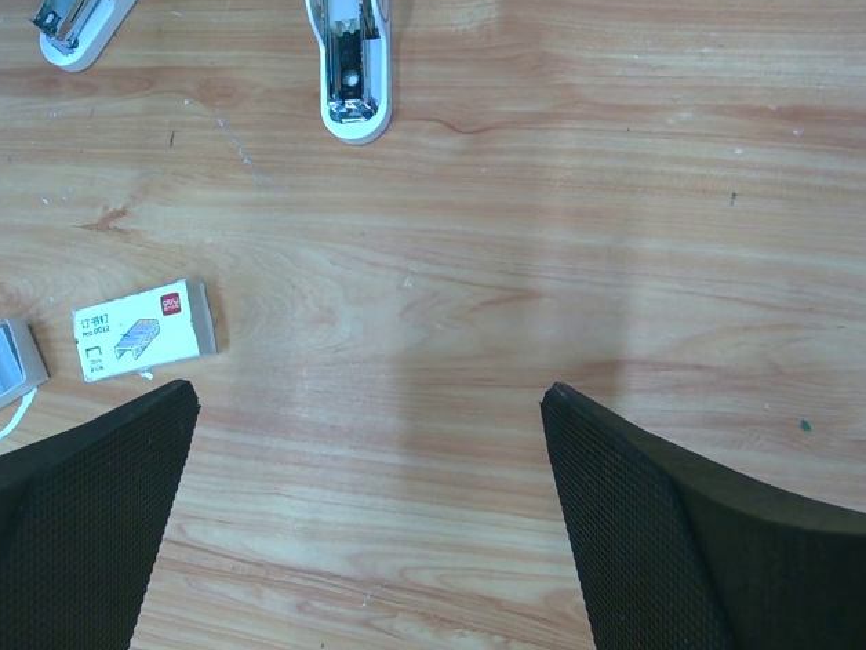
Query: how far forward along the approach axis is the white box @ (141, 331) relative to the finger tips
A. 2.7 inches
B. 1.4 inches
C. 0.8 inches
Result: A. 2.7 inches
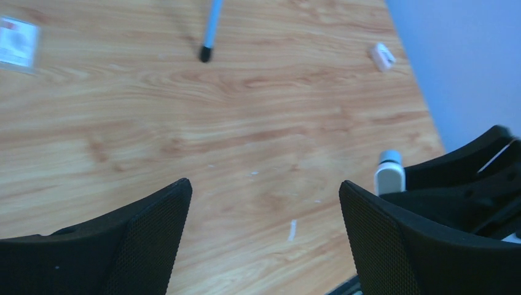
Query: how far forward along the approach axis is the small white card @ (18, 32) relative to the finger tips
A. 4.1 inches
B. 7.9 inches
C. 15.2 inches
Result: B. 7.9 inches
